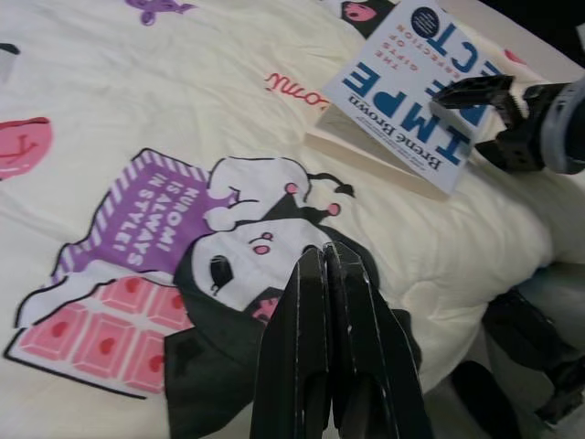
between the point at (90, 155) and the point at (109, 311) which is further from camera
the point at (90, 155)
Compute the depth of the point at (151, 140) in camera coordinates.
0.304 m
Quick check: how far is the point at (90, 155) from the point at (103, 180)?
0.031 m
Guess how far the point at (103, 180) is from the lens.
0.271 m
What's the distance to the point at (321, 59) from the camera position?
0.410 m
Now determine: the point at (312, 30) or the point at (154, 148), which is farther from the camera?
the point at (312, 30)
